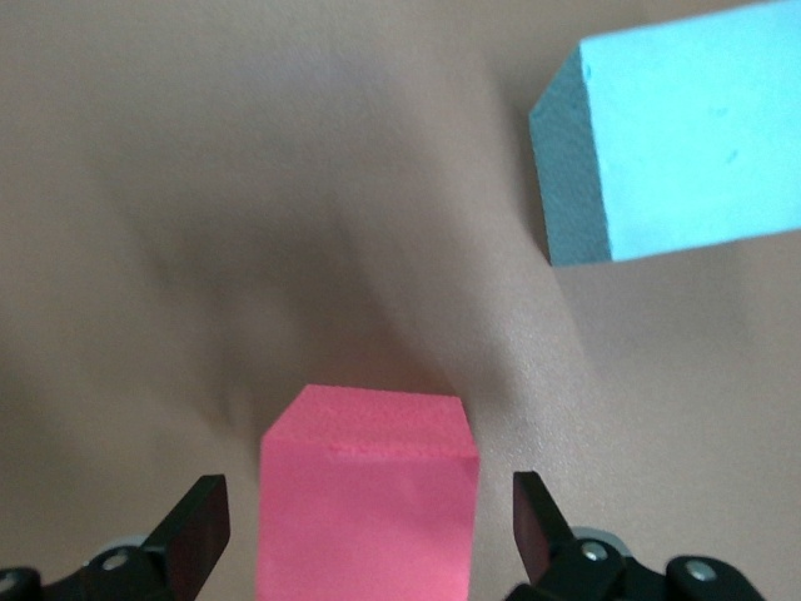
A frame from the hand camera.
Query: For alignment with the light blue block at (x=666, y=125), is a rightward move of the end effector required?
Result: Yes.
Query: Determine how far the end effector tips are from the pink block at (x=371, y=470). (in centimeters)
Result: 3.8
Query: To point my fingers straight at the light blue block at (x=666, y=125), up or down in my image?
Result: up
